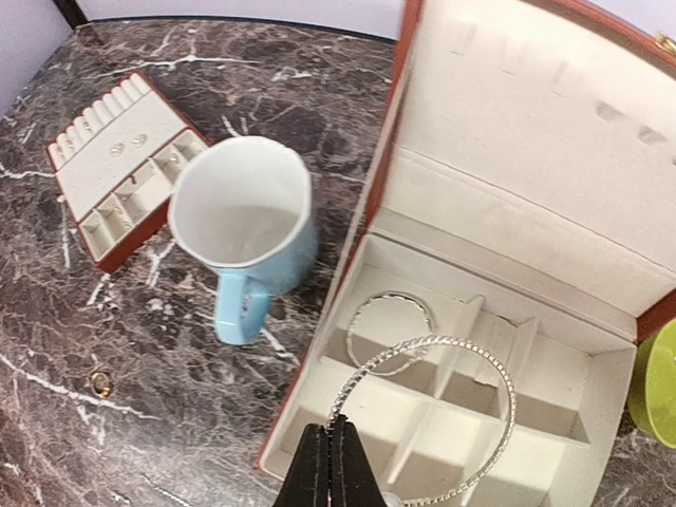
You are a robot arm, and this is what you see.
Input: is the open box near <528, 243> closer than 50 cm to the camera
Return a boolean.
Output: True
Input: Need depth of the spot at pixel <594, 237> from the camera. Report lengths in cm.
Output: 17.7 cm
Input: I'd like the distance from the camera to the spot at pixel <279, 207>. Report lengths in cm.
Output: 27.3 cm
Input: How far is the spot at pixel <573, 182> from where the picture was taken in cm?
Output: 16.0 cm
